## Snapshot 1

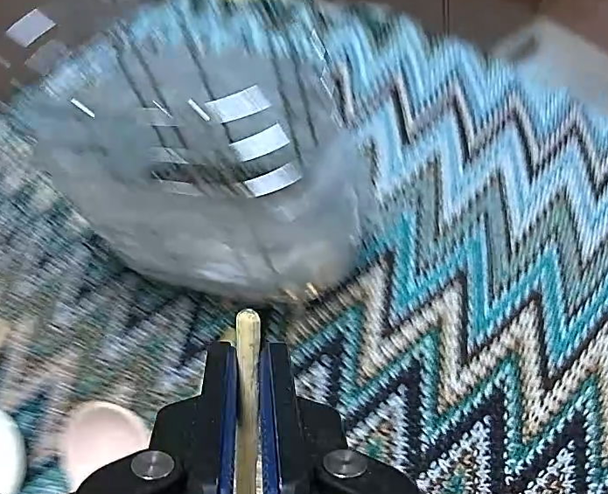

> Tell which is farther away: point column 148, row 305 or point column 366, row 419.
point column 148, row 305
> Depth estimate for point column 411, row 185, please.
28.1 cm
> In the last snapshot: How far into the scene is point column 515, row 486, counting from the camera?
19.1 cm
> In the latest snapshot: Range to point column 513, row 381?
21.6 cm
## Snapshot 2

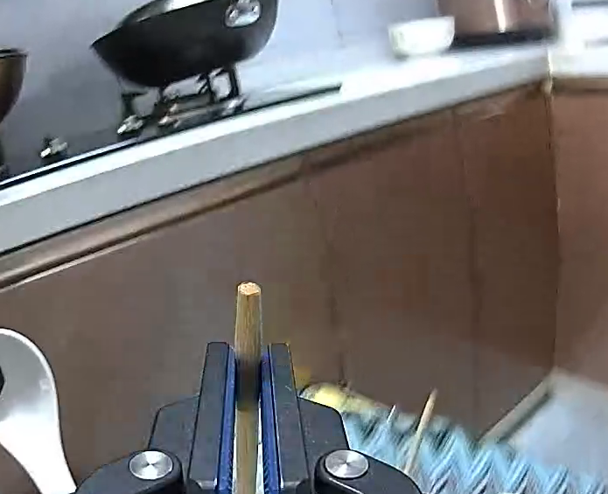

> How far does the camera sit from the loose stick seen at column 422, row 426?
56.2 cm
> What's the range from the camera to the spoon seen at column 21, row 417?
21.0 cm
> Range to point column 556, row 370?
116.9 cm
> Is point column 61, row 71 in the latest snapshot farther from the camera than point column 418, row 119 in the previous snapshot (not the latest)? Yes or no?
yes
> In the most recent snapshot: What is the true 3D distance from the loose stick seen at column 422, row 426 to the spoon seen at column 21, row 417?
45.2 cm
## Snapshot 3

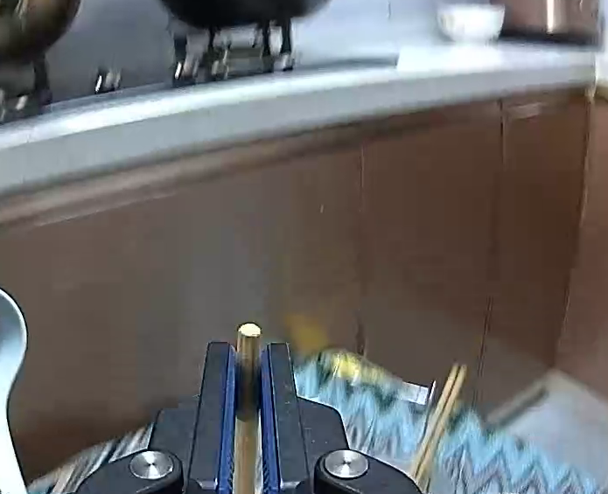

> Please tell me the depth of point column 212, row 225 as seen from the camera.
56.4 cm
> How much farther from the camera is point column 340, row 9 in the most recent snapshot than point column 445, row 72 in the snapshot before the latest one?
41.8 cm
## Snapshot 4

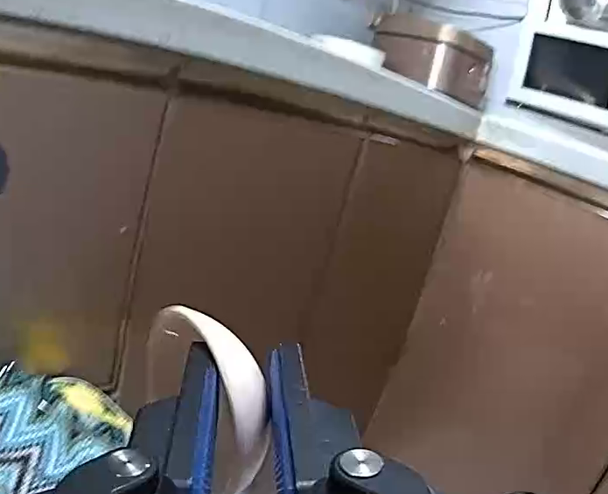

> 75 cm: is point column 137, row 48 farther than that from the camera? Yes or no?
no
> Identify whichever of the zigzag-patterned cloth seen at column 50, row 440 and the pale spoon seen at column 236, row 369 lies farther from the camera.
the zigzag-patterned cloth
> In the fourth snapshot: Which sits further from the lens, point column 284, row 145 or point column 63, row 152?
point column 284, row 145
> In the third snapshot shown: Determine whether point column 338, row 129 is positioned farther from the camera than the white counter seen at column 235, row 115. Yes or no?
yes
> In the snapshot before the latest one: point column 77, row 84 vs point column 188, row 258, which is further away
point column 77, row 84
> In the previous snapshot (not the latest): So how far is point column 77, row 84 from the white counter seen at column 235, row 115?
59.3 cm
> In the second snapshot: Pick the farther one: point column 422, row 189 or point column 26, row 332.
point column 422, row 189
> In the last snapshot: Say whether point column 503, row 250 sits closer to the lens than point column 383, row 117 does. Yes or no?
no
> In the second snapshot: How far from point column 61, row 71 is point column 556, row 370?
128.2 cm
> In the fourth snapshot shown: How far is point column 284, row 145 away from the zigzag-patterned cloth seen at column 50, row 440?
37.1 cm
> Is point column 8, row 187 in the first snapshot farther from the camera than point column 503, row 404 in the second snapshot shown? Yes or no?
no
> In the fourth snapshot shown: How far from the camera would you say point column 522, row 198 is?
83.8 cm
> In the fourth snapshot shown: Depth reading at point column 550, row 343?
81.0 cm
